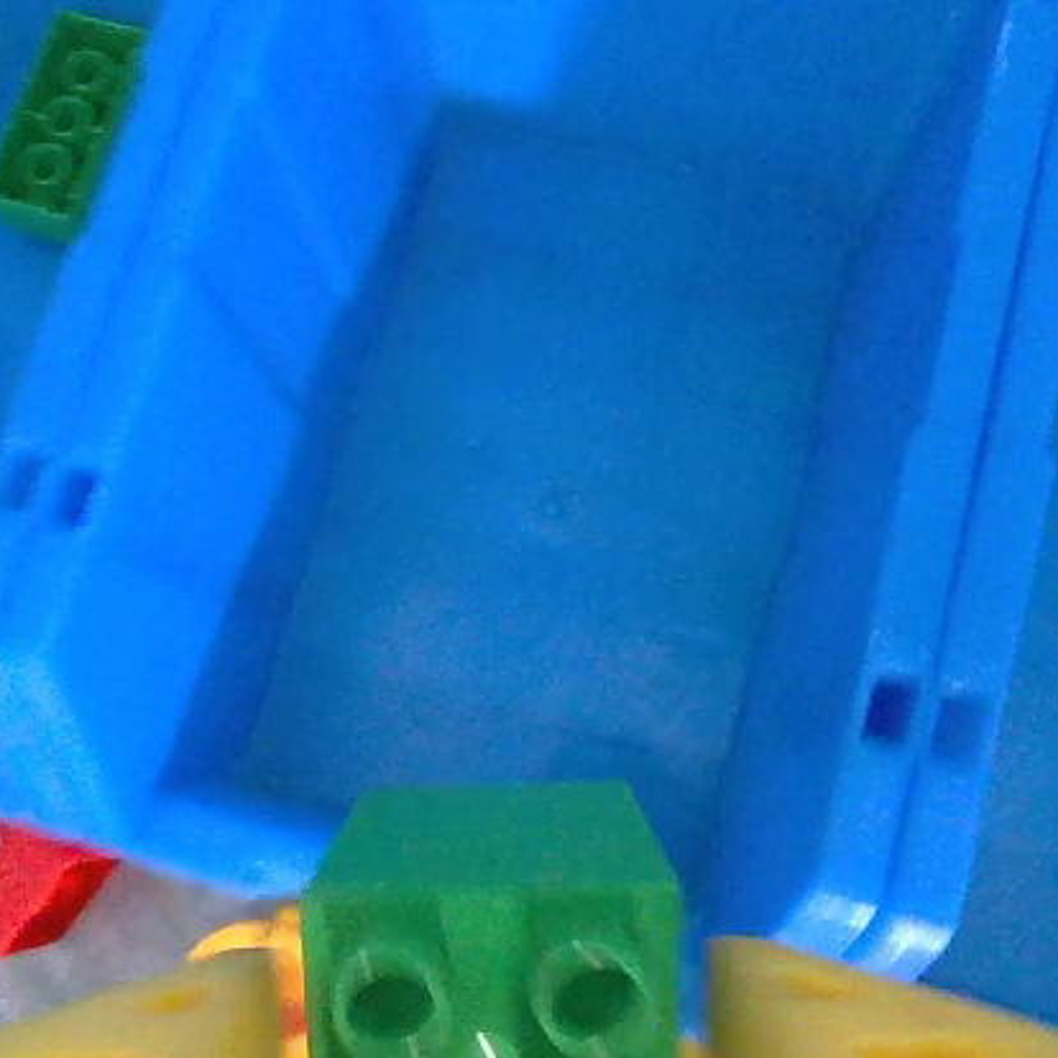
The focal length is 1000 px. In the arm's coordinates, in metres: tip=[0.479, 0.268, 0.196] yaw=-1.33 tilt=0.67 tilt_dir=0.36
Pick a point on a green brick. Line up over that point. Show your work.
Green brick: at (489, 926)
Spot straight below the gripper: (495, 992)
Offset right in the image ≈ 0.002 m
Offset up in the image ≈ 0.007 m
Image right, in the arm's axes = (cos(yaw), sin(yaw)) = (cos(-1.33), sin(-1.33)) = (0.238, -0.971)
Image up, in the arm's axes = (-sin(yaw), cos(yaw)) = (0.971, 0.238)
Move = offset right × image right + offset up × image up = 0.002 × (0.238, -0.971) + 0.007 × (0.971, 0.238) = (0.007, 0.000) m
Goal = tip + move = (0.479, 0.268) + (0.007, 0.000) = (0.486, 0.268) m
Distance to move = √(0.007² + 0.000²) = 0.007 m
Lined up already (within 0.02 m)? 0.007 < 0.02, so yes
